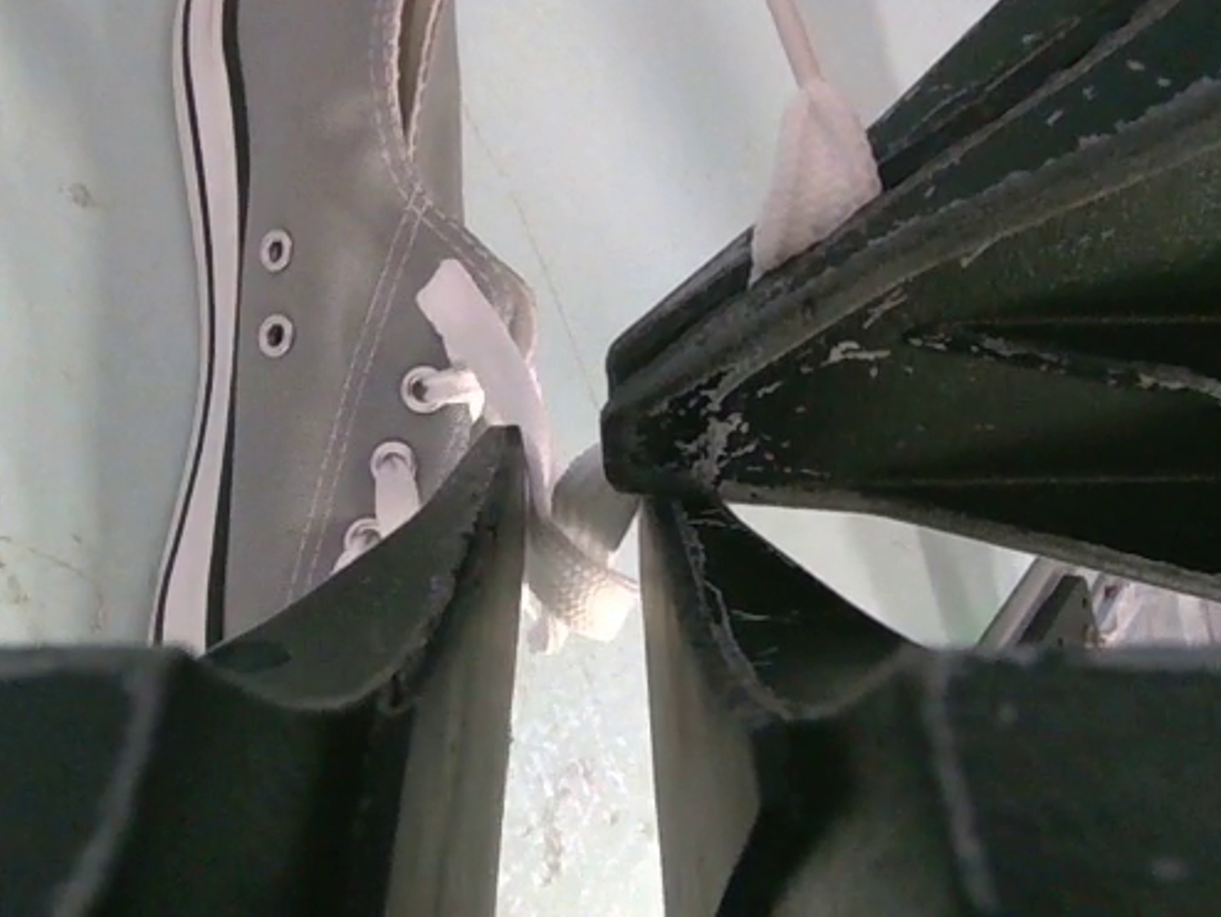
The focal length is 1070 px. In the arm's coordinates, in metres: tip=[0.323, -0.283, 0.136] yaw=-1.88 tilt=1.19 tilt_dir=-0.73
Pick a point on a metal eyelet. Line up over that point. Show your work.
Metal eyelet: pixel (275, 334)
Spot straight below the gripper: (576, 452)
Error right in the image ≈ 0.001 m
Error up in the image ≈ 0.024 m
Image right, in the arm's axes = (cos(yaw), sin(yaw)) = (cos(-1.88), sin(-1.88)) = (-0.304, -0.953)
Image up, in the arm's axes = (-sin(yaw), cos(yaw)) = (0.953, -0.304)
Move = error right * image right + error up * image up = 0.001 * (-0.304, -0.953) + 0.024 * (0.953, -0.304) = (0.023, -0.008) m
Goal = tip + move = (0.323, -0.283) + (0.023, -0.008) = (0.346, -0.291) m
Length of the move = sqrt(0.023^2 + (-0.008)^2) = 0.024 m
Already lined up (within 0.02 m)? 0.024 >= 0.02, so no
